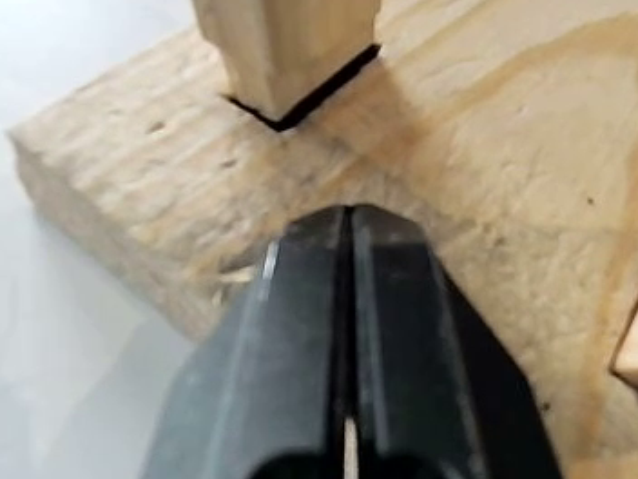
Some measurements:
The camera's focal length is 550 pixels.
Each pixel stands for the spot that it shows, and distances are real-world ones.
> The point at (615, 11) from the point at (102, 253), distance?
The Euclidean distance from the point at (615, 11) to the point at (102, 253) measures 0.138 meters.
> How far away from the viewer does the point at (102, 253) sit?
From the lens, the point at (102, 253) is about 0.104 meters away.
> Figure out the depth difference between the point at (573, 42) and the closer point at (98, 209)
Seen from the camera, the point at (573, 42) lies further off than the point at (98, 209) by about 0.033 meters.
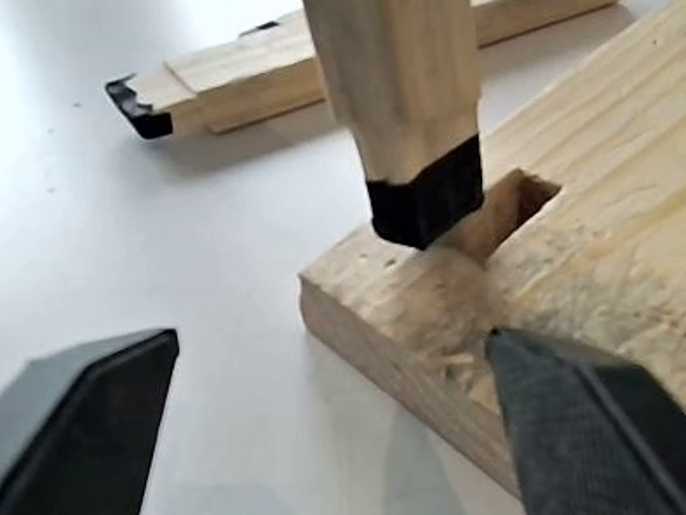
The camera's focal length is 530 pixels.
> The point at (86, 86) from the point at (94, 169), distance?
The Euclidean distance from the point at (86, 86) to the point at (94, 169) measures 0.073 meters.
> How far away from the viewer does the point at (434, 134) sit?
From the lens, the point at (434, 134) is about 0.115 meters away.
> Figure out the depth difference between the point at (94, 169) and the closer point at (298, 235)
Seen from the camera, the point at (94, 169) lies further off than the point at (298, 235) by about 0.033 meters.
